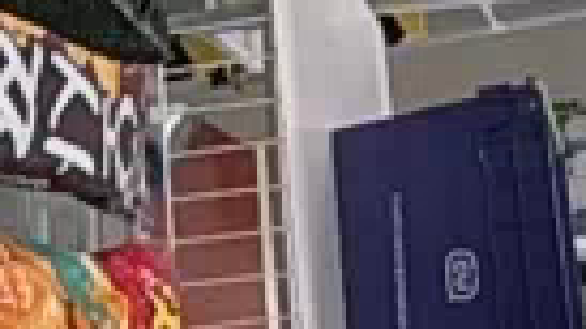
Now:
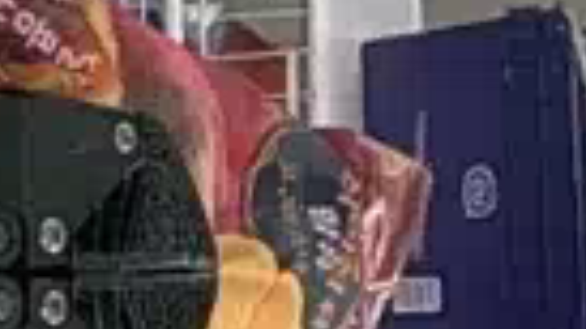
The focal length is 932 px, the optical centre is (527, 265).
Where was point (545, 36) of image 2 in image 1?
[518, 113]
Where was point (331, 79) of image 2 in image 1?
[302, 170]
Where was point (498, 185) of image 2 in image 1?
[480, 267]
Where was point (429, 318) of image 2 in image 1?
out of view
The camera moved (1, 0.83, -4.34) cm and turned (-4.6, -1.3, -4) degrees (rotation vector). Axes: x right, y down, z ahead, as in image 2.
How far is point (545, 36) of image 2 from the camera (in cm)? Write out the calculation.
In image 1: (518, 113)
Lens distortion: small
Without the rotation = (518, 113) rotated by (4.6, 1.3, 4) degrees = (553, 36)
Disparity in x = 553 - 545 = 8 px, too small to triangulate
Depth by eye ≈ 136.4 cm
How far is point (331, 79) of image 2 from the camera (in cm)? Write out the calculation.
In image 1: (302, 170)
Lens distortion: small
Without the rotation = (302, 170) rotated by (4.6, 1.3, 4) degrees = (331, 79)
Disparity in x = 331 - 331 = 0 px, too small to triangulate
Depth by eye ≈ 128.6 cm
